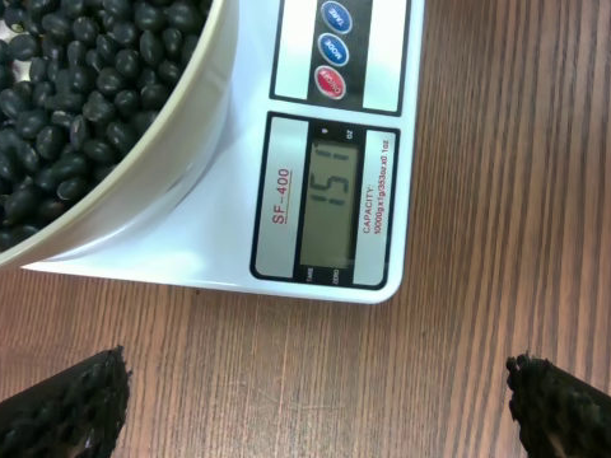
[INFO] the spot at (345, 169) camera depth: 17.0 centimetres
[INFO] the spot at (29, 112) distance from lens: 13.8 centimetres
[INFO] straight-line distance the spot at (518, 326) to the spot at (29, 112): 20.4 centimetres
[INFO] the spot at (561, 104) depth: 18.2 centimetres
[INFO] farther from viewpoint the spot at (518, 326) vs the spot at (579, 403): the spot at (518, 326)
[INFO] Euclidean the spot at (345, 169)–the spot at (579, 403): 11.8 centimetres
[INFO] lens-to-spot at (346, 388) distance: 18.0 centimetres
[INFO] measured depth of the spot at (586, 150): 18.0 centimetres
